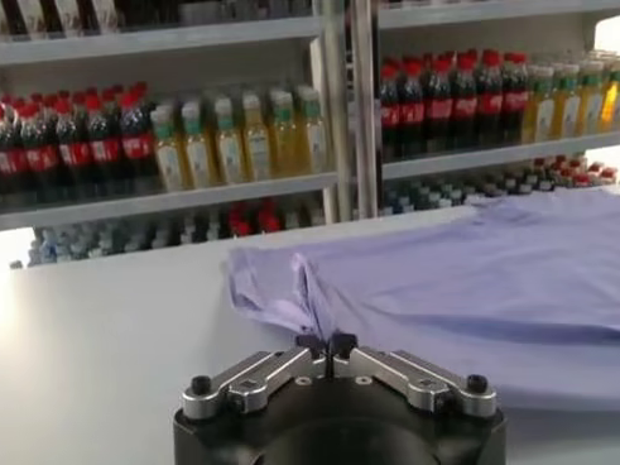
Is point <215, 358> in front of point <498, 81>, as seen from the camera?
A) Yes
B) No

A

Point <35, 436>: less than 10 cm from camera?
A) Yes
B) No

B

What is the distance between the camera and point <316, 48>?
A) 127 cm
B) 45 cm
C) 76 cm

A

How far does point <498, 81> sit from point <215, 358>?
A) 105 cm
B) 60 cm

A

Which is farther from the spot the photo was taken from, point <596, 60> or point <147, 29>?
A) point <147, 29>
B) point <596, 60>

B

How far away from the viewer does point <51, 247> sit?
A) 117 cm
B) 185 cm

A

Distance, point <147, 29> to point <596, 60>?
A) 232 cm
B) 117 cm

B

